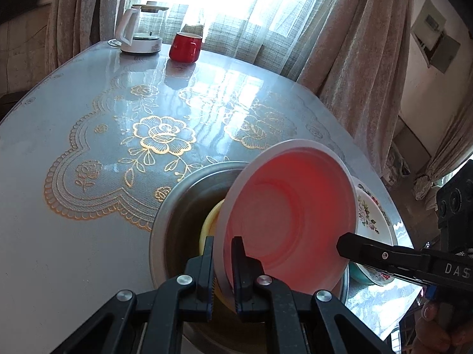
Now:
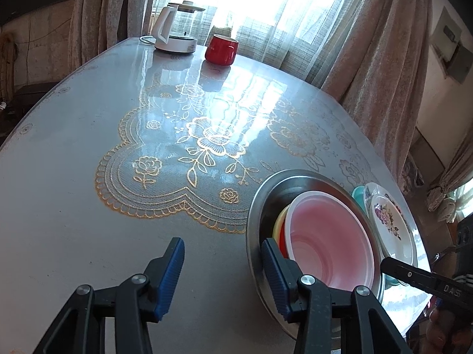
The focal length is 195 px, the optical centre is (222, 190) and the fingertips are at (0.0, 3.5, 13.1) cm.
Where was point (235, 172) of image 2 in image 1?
[175, 170]
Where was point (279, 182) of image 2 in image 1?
[203, 175]
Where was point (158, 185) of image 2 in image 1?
[96, 187]
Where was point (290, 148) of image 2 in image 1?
[246, 141]
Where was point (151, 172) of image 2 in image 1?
[91, 175]
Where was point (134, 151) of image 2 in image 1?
[79, 156]
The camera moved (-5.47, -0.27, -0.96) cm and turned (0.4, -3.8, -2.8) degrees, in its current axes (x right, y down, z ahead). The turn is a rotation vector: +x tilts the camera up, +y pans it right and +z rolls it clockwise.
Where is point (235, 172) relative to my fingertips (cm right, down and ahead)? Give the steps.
Same point in image 1: (175, 170)
Lens distortion: small
Corrected for the turn = (175, 170) rotated by (-0.4, 3.8, 2.8) degrees = (189, 170)
Disparity in x = 189 - 235 = -46 px
Pixels from centre = 189 - 222 = -33 px
Depth = (focal length * move right - pixels from centre * move ahead) / disparity = (195 * (-5.47) - (-33) * (-0.96)) / (-46) = (-1066.65 - 31.68) / (-46) = -1098.33 / (-46) = 23.9 cm
Right of the camera = (x - centre x) * depth / focal length = (235 - 222) * 23.9 / 195 = 1.6 cm
Down from the camera = (y - centre y) * depth / focal length = (172 - 190) * 23.9 / 195 = -2.2 cm
Offset = (right, down, depth) - fingertips = (1.6, -2.2, 23.9) - (0.0, 3.5, 13.1) = (1.6, -5.7, 10.8) cm
Would the fingertips close on that exact spot? no
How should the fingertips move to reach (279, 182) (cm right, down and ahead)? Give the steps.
Same point in image 1: (203, 175)
Lens distortion: small
Corrected for the turn = (203, 175) rotated by (-0.4, 3.8, 2.8) degrees = (217, 176)
Disparity in x = 217 - 279 = -62 px
Pixels from centre = 217 - 222 = -5 px
Depth = (focal length * move right - pixels from centre * move ahead) / disparity = (195 * (-5.47) - (-5) * (-0.96)) / (-62) = (-1066.65 - 4.8) / (-62) = -1071.45 / (-62) = 17.3 cm
Right of the camera: about 5.3 cm
Down from the camera: about -0.8 cm
Offset = (right, down, depth) - fingertips = (5.3, -0.8, 17.3) - (0.0, 3.5, 13.1) = (5.3, -4.3, 4.2) cm
Would the fingertips close on that exact spot? no
